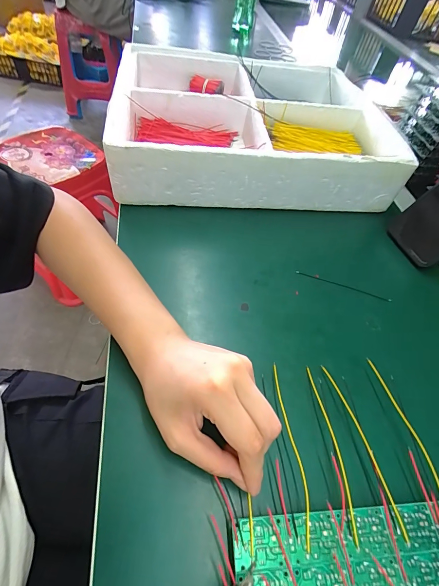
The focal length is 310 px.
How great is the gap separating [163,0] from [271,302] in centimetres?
136.2

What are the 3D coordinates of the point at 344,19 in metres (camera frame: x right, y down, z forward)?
(0.528, -1.153, 1.290)

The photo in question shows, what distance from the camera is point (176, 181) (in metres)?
0.36

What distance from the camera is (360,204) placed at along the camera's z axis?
41.4 centimetres

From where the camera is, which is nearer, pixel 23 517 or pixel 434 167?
pixel 23 517

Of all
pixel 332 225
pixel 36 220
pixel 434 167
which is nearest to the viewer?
pixel 36 220

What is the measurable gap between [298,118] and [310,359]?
36.8 centimetres

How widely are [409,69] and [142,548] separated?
146.3cm

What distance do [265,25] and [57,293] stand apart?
1214 millimetres

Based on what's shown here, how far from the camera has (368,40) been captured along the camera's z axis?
3.590 ft

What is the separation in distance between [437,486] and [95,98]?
235.1 cm

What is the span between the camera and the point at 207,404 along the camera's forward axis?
184 millimetres

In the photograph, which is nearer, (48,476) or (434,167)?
(48,476)

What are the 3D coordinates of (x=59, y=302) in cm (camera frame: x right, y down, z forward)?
(-61.0, 3.4, 116.0)

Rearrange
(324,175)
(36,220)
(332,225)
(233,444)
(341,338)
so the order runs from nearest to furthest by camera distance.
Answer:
(233,444)
(36,220)
(341,338)
(324,175)
(332,225)

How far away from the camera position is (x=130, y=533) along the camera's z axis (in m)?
0.20

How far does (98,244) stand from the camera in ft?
0.93

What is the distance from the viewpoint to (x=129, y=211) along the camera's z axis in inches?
15.33

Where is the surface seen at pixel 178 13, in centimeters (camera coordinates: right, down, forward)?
(-14.6, -98.8, 108.0)

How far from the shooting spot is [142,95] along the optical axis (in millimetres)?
439

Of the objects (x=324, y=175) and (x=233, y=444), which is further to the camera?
(x=324, y=175)

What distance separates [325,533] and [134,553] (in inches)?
4.95

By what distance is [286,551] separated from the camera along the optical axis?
7.51 inches
